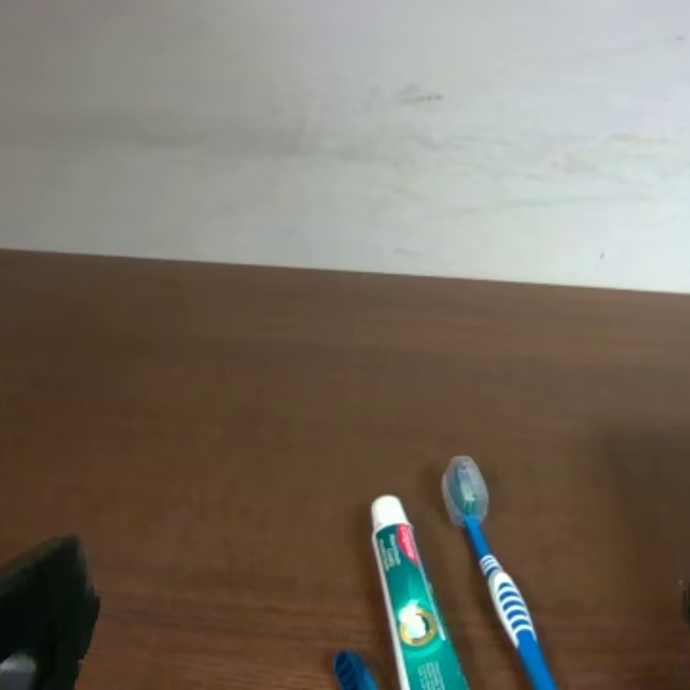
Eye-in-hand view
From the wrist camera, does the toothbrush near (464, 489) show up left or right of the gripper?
right
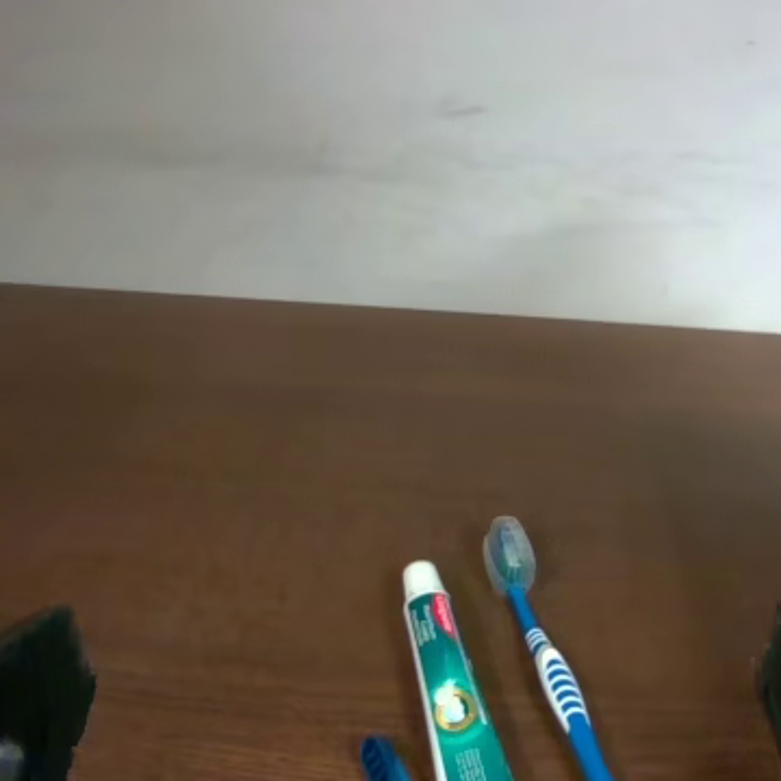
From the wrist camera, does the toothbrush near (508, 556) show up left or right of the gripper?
right
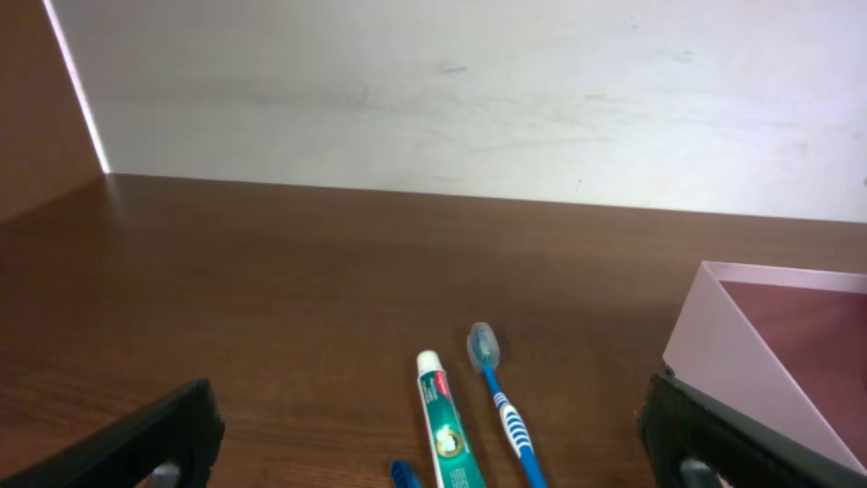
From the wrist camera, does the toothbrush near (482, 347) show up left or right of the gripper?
right
